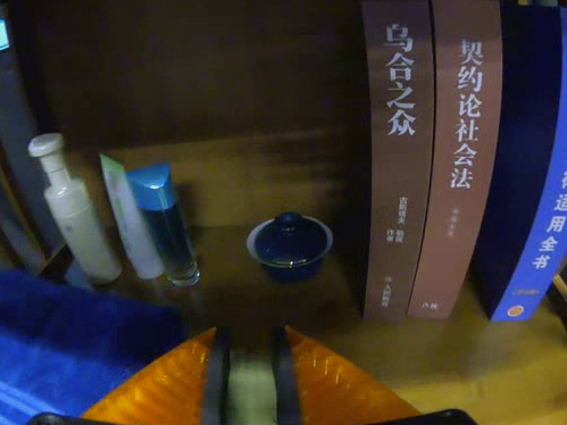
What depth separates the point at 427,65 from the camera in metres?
0.172

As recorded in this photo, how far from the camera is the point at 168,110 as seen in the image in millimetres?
370

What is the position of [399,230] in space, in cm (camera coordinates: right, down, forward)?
(7.6, 1.4, 23.6)

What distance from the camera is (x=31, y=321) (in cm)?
22.5

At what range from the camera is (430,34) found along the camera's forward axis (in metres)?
0.163

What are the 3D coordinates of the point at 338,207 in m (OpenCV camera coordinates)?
(0.063, -0.006, 0.423)

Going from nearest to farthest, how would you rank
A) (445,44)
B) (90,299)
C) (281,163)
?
1. (445,44)
2. (90,299)
3. (281,163)

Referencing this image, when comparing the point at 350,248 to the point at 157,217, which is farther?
the point at 350,248

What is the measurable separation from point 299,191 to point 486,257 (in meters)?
0.217

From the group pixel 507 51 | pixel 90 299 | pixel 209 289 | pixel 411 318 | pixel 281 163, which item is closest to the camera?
pixel 507 51

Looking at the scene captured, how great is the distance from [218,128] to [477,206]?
0.271 m

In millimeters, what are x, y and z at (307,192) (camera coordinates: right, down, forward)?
(27, -25, 415)

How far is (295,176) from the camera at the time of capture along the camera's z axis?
1.326 ft

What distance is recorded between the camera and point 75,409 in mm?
169

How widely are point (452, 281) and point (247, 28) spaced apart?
1.024 feet

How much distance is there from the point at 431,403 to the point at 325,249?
0.564 feet

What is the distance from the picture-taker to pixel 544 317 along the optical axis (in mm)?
252

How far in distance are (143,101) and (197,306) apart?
251mm

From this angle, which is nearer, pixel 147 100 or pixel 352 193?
pixel 147 100

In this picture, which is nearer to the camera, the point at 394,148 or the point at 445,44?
the point at 445,44

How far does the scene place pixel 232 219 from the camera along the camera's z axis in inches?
17.40

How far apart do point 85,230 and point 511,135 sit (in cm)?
37.1

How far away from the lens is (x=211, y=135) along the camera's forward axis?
0.384 metres
